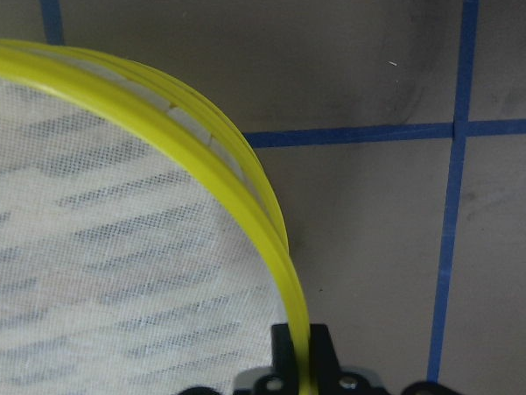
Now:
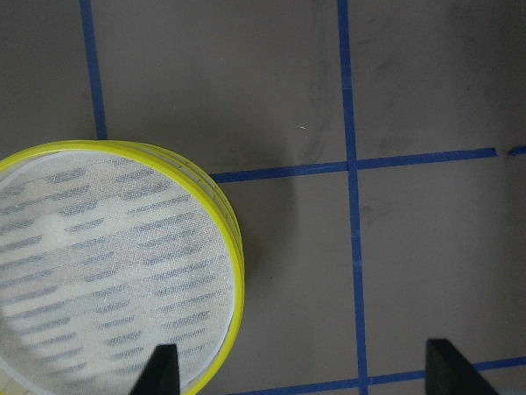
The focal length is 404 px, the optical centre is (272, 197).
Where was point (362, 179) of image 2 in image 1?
[472, 151]
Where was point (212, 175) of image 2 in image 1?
[242, 134]
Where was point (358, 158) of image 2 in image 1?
[470, 118]
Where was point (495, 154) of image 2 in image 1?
out of view
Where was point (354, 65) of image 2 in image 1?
out of view
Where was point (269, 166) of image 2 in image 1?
[333, 125]
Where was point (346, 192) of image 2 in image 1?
[444, 170]
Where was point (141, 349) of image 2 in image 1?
out of view
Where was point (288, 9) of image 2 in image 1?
out of view
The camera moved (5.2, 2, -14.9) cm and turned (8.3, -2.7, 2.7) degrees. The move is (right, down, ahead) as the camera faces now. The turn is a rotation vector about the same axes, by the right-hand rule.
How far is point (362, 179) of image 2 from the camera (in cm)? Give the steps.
Match in image 1: (472, 151)
Lens distortion: small
Corrected for the turn = (472, 151) rotated by (-8.3, 2.7, -2.7) degrees = (494, 199)
Disparity in x = 494 - 362 = 132 px
Pixels from centre = 494 - 272 = 222 px
Depth = (focal length * move right - pixels from centre * move ahead) / disparity = (404 * 5.2 - 222 * (-14.9)) / 132 = (2100.8 - (-3307.8)) / 132 = 5408.6 / 132 = 41.0 cm
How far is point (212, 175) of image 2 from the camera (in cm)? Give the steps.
Match in image 1: (242, 134)
Lens distortion: small
Corrected for the turn = (242, 134) rotated by (-8.3, 2.7, -2.7) degrees = (260, 194)
Disparity in x = 260 - 212 = 48 px
Pixels from centre = 260 - 272 = -12 px
Depth = (focal length * move right - pixels from centre * move ahead) / disparity = (404 * 5.2 - (-12) * (-14.9)) / 48 = (2100.8 - 178.8) / 48 = 1922 / 48 = 40.0 cm
